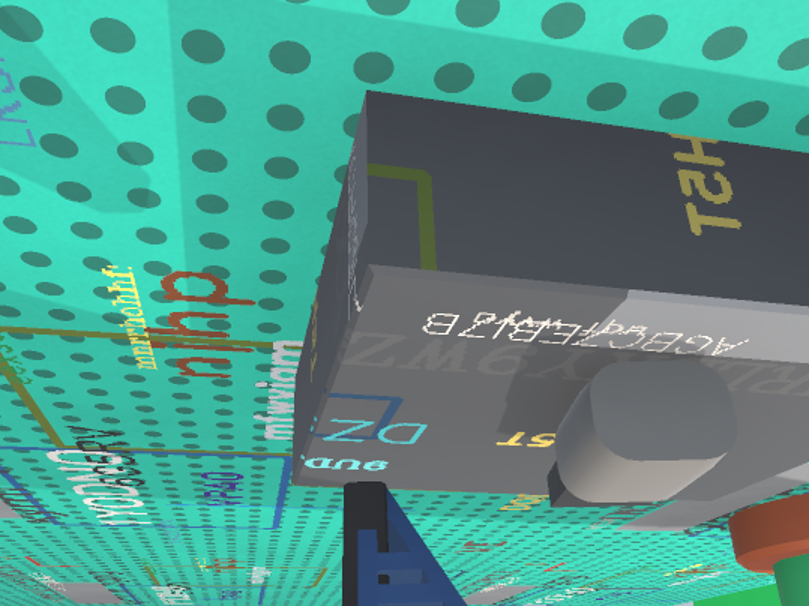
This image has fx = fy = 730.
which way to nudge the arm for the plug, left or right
right
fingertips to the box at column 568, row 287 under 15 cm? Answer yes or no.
yes
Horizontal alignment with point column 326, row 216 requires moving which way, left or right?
right
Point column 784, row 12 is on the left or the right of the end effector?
right
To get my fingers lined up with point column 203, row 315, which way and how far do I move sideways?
right 0.3 cm
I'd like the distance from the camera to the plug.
9.7 cm
